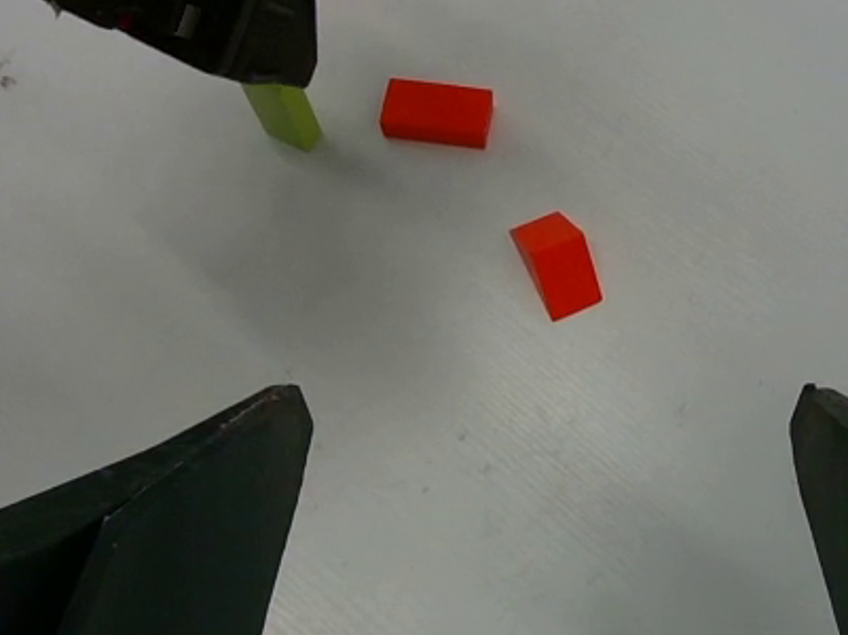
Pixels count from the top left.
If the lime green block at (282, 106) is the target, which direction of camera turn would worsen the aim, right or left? right
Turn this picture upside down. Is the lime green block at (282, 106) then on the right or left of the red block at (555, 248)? right
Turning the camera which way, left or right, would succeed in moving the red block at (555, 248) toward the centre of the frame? right
